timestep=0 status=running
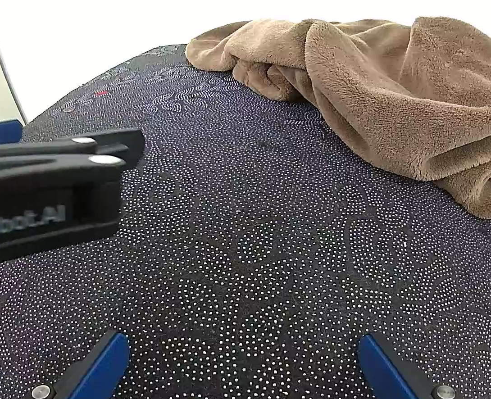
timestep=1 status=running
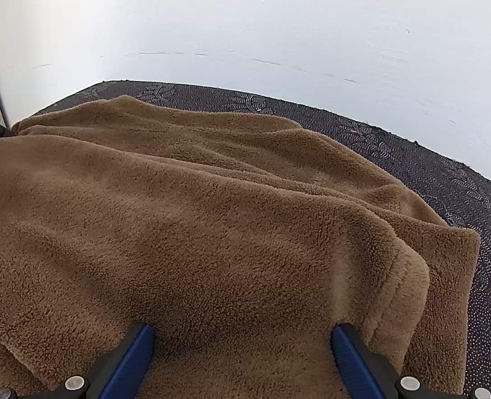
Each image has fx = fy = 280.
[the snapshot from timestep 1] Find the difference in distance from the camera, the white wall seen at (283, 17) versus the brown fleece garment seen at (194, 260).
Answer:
Around 21.7 centimeters
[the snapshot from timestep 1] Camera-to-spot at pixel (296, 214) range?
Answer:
Around 12.6 centimeters
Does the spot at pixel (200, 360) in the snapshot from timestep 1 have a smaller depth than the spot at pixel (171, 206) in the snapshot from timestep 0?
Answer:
Yes
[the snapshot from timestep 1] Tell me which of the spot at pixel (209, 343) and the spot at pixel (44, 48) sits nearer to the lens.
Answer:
The spot at pixel (209, 343)
